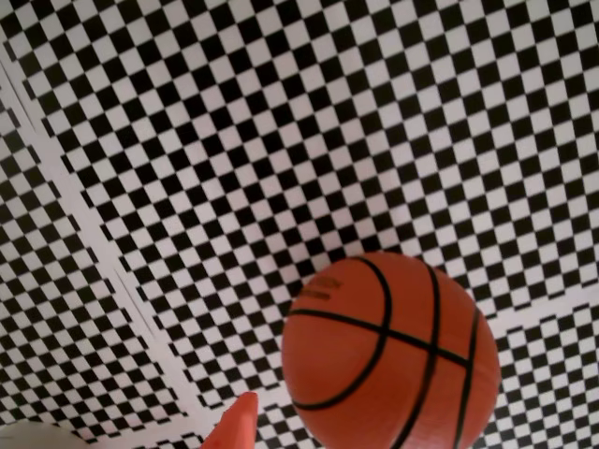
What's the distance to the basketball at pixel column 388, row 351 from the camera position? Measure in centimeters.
7.6 cm or so.
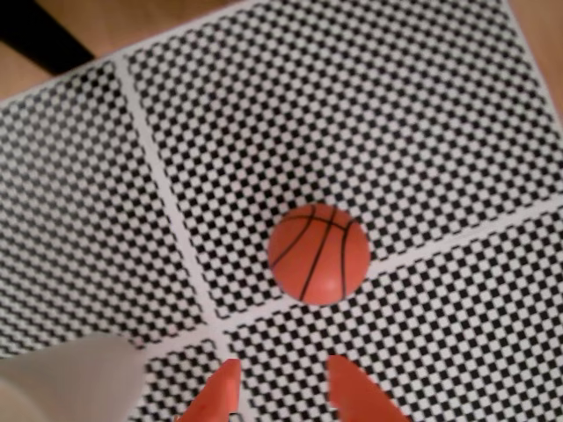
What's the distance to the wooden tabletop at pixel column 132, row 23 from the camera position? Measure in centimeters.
22.8 cm or so.
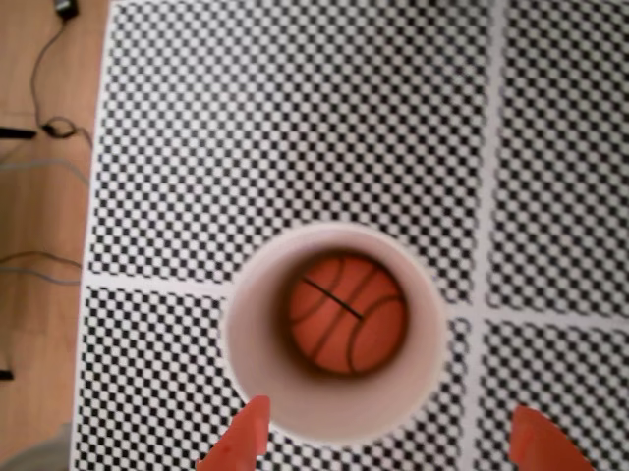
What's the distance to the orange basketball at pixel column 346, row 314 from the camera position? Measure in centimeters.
23.0 cm or so.
